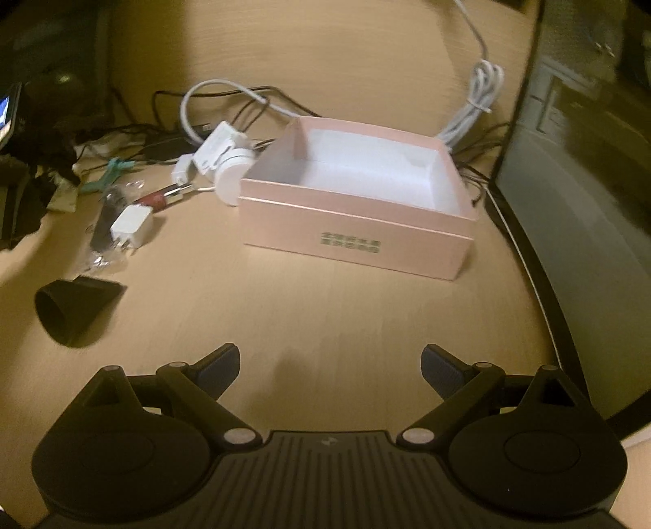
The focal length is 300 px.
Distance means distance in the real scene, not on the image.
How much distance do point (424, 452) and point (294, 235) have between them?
223mm

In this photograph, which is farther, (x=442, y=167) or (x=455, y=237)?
(x=442, y=167)

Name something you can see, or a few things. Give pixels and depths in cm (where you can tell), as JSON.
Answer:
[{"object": "black cone", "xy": [69, 309]}, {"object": "monitor", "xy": [590, 163]}, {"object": "white charger", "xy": [132, 228], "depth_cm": 24.7}, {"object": "red lipstick", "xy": [163, 197], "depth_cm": 29.7}]

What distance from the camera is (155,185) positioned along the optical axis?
0.345m

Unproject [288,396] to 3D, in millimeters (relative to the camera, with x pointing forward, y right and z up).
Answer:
(180, -27, -79)

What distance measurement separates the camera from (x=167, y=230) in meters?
0.281

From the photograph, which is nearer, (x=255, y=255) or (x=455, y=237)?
(x=455, y=237)

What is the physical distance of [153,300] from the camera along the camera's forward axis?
22.0 centimetres

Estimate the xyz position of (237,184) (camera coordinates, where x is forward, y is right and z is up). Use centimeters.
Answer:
(29.8, -9.8, 9.1)

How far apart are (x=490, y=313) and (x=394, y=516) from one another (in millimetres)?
248

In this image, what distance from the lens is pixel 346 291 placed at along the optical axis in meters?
0.247

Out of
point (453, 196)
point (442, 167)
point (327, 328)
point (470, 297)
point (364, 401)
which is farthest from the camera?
point (442, 167)

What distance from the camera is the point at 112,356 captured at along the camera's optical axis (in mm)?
178

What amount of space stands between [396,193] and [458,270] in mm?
150

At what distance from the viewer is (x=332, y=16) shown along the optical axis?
30.6cm

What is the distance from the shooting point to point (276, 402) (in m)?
0.176

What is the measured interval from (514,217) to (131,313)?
394 millimetres

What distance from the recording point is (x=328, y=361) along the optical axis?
0.661 ft
